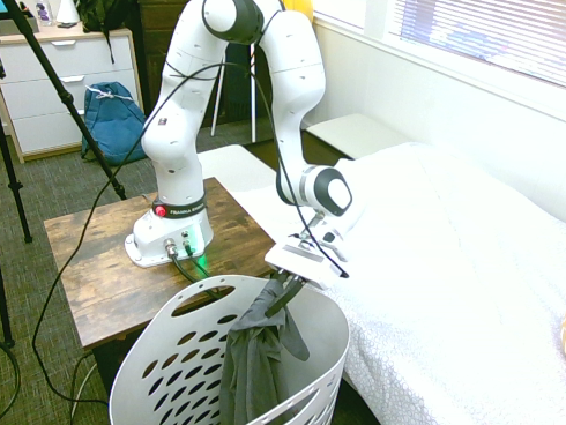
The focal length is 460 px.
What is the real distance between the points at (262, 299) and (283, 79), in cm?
45.3
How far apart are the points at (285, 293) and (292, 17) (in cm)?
54.9
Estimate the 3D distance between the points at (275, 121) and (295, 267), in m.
0.317
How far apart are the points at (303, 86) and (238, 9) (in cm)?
18.1
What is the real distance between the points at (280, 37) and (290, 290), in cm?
50.6
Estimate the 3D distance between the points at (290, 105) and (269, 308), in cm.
41.2
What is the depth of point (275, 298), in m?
0.926
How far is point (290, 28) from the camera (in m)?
0.878
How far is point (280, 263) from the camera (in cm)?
99.3
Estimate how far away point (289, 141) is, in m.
1.018
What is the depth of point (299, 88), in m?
0.892
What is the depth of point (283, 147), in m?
1.017
